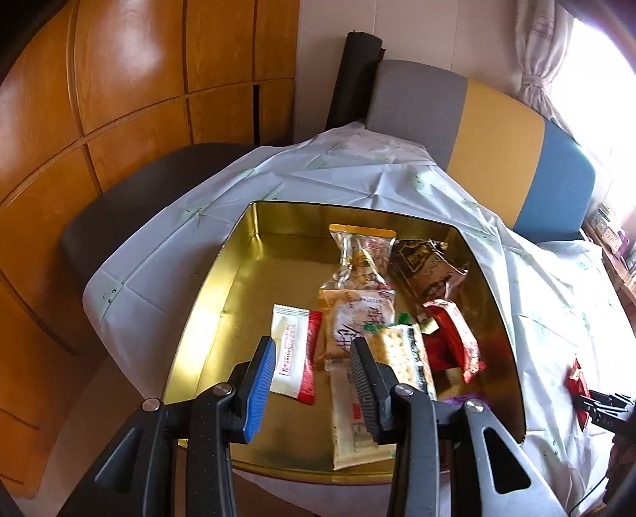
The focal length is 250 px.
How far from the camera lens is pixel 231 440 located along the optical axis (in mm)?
63

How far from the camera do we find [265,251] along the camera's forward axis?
0.986ft

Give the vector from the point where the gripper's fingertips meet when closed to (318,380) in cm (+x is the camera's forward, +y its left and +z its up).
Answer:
(6.6, -0.6, -5.3)

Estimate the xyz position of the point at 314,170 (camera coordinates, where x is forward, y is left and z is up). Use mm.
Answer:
(453, -4, 213)

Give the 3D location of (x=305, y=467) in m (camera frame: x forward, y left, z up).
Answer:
(0.146, 0.005, -0.145)

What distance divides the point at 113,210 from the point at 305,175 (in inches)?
16.38

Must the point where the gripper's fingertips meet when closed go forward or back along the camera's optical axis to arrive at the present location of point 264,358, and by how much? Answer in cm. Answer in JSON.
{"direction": "back", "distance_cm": 3.0}

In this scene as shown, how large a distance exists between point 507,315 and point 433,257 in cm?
13.1

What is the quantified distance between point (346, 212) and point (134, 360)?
0.297 metres

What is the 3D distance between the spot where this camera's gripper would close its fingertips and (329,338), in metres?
0.074

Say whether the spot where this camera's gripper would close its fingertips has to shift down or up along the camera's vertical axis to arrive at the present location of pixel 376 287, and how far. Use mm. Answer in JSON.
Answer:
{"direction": "up", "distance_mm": 25}

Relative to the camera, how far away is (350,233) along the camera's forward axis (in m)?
0.278

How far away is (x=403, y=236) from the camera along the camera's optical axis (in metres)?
0.300

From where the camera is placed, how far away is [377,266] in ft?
0.879

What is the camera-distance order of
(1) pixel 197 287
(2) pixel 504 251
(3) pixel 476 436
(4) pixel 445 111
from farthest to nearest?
(4) pixel 445 111, (2) pixel 504 251, (1) pixel 197 287, (3) pixel 476 436

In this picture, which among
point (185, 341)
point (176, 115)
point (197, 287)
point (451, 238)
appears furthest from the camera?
point (176, 115)

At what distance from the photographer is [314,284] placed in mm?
269

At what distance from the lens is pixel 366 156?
55.5 centimetres

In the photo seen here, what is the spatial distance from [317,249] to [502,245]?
35.5cm

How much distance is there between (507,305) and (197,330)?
35.3cm

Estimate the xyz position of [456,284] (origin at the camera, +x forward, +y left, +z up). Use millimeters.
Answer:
(219, -148, -7)

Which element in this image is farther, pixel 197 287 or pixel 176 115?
pixel 176 115

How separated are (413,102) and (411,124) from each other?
99 mm

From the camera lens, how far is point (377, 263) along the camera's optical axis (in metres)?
0.268

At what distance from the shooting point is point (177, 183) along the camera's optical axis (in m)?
0.437

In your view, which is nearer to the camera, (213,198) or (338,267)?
(338,267)

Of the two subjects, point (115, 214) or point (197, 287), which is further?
point (115, 214)
